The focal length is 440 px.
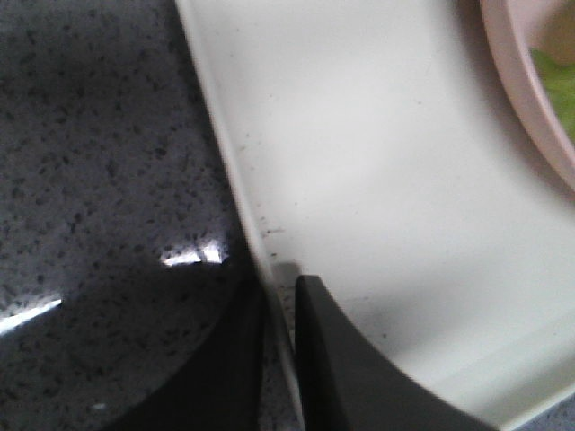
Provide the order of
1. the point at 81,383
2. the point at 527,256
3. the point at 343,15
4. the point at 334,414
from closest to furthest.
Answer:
the point at 334,414
the point at 81,383
the point at 343,15
the point at 527,256

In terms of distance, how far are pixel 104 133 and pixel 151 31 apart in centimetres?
3.0

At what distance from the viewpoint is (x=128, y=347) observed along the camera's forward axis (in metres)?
0.117

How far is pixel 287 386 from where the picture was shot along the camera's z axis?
13.0 cm

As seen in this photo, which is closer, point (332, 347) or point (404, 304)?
point (332, 347)

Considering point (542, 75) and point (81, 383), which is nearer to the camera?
point (81, 383)

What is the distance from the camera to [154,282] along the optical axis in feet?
0.389

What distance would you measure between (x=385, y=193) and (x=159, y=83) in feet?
0.252

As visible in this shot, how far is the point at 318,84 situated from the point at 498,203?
7.7cm

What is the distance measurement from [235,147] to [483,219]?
0.090m

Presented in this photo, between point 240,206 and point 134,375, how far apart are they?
0.053 meters

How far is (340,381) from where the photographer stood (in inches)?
2.77

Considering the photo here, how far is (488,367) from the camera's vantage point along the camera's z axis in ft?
0.492

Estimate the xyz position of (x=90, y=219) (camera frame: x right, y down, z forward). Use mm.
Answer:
(-47, 6, 113)

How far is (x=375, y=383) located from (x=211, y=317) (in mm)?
64

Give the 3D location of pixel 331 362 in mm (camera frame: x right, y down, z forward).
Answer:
(9, 29, 76)

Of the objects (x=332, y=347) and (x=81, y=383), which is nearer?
(x=332, y=347)

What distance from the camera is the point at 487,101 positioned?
0.154 m

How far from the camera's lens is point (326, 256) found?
13.3cm

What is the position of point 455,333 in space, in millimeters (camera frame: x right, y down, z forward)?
(59, 46, 148)

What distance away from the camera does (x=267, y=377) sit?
13.1 cm

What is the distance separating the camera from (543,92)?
13.2cm

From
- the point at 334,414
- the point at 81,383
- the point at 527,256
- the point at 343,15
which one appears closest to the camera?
the point at 334,414
